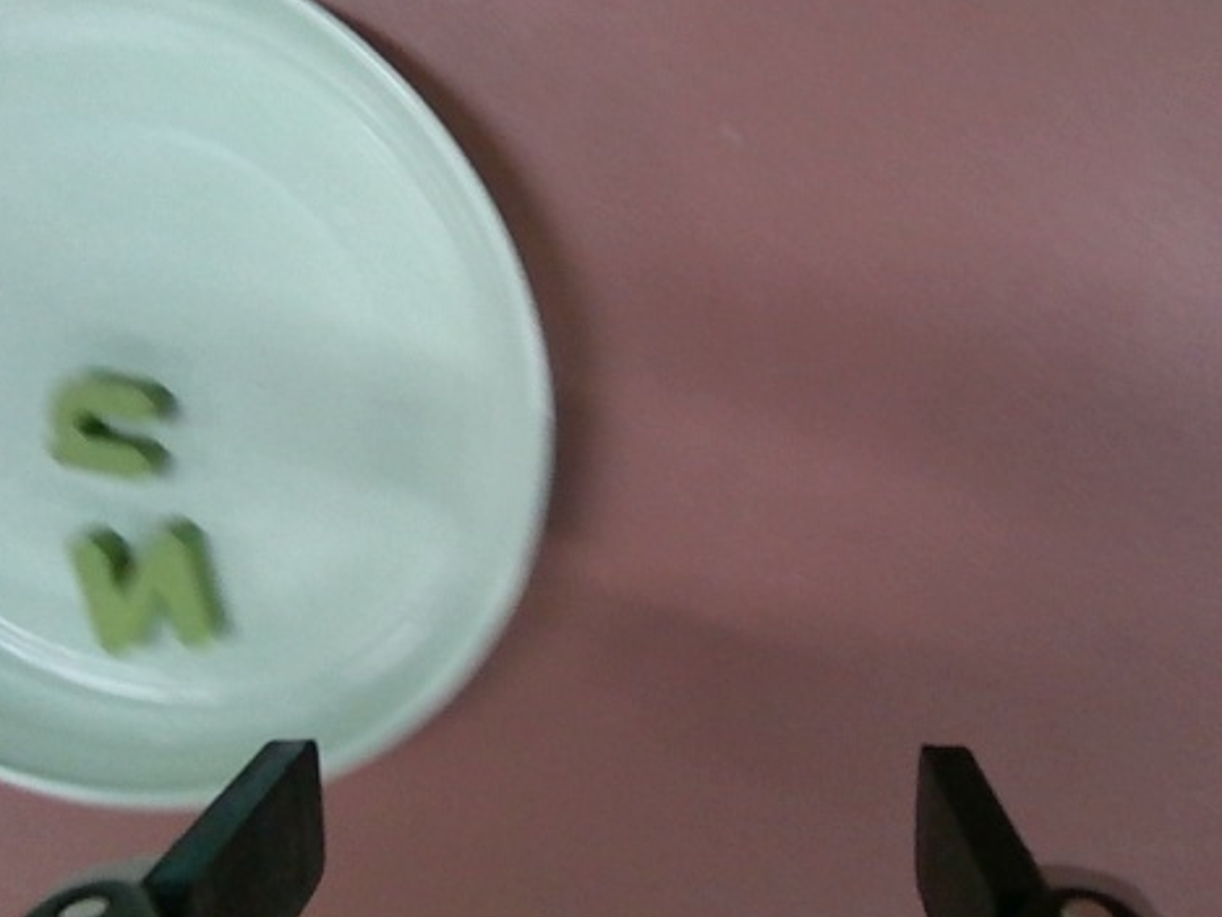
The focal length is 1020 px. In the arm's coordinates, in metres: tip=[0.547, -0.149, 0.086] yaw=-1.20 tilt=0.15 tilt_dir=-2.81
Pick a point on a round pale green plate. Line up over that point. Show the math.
Round pale green plate: pixel (479, 252)
Where the gripper would land: (643, 580)
Offset right in the picture ~ -0.032 m
Offset up in the picture ~ 0.084 m
Picture right, in the arm's axes = (cos(yaw), sin(yaw)) = (cos(-1.20), sin(-1.20)) = (0.362, -0.932)
Picture up, in the arm's axes = (-sin(yaw), cos(yaw)) = (0.932, 0.362)
Move = offset right * picture right + offset up * picture up = -0.032 * (0.362, -0.932) + 0.084 * (0.932, 0.362) = (0.067, 0.060) m
Goal = tip + move = (0.547, -0.149) + (0.067, 0.060) = (0.614, -0.089) m
Distance to move = sqrt(0.067**2 + 0.060**2) = 0.090 m
Lined up before the move (within 0.02 m)? 0.090 >= 0.02, so no
